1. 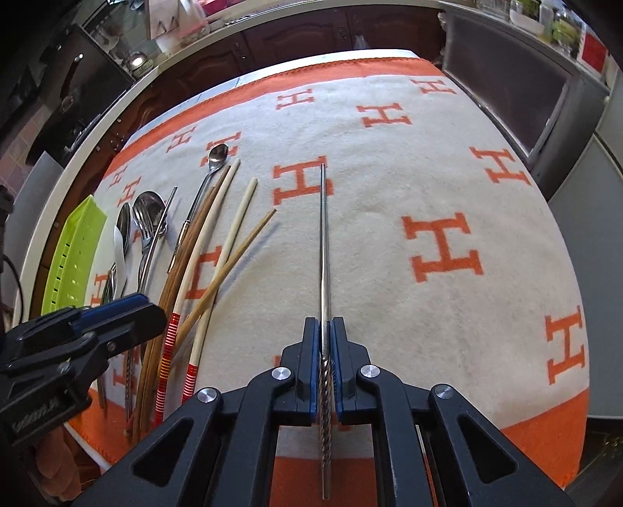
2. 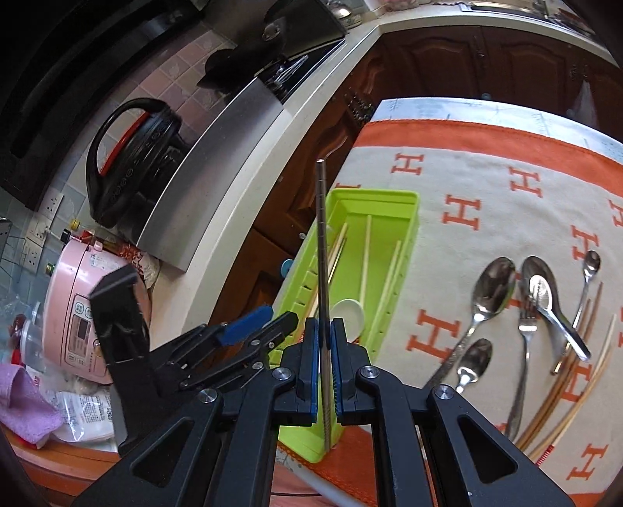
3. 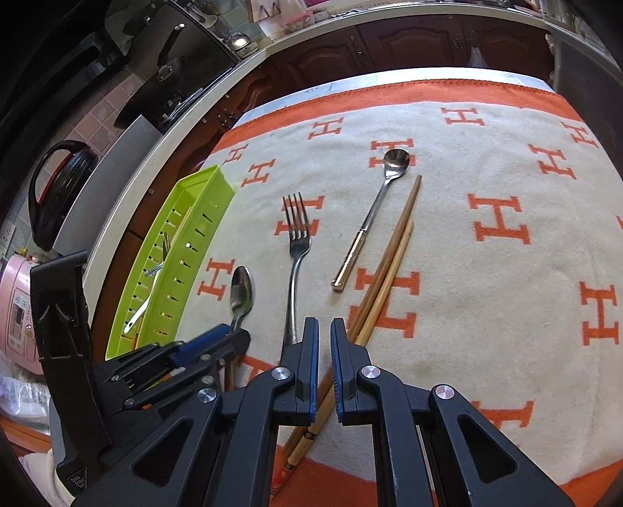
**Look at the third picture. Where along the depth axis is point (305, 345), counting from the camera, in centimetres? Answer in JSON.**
{"value_cm": 9.6}

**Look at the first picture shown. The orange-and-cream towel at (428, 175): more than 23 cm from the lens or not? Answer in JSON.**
{"value": false}

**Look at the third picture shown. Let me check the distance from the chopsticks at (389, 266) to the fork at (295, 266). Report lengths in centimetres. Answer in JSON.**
{"value_cm": 7.7}

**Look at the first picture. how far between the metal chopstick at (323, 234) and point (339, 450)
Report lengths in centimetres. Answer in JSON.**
{"value_cm": 13.0}

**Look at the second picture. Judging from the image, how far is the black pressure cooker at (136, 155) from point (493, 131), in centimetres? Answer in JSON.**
{"value_cm": 60.1}

